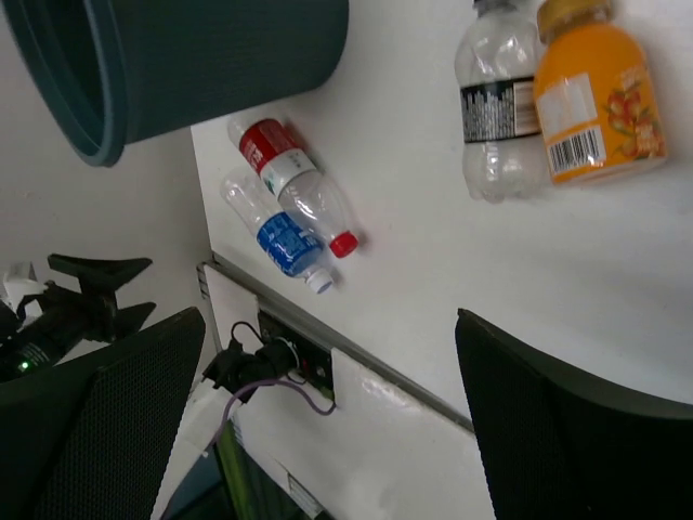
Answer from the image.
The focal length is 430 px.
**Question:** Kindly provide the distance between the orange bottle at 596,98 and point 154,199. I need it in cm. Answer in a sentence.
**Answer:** A string stretched from the orange bottle at 596,98 to point 154,199 would measure 77.4 centimetres.

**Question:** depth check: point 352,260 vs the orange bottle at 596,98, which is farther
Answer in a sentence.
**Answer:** Measured from the camera, the farther of point 352,260 and the orange bottle at 596,98 is point 352,260.

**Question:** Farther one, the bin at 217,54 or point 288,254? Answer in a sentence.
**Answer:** Between the bin at 217,54 and point 288,254, the more distant from the lens is point 288,254.

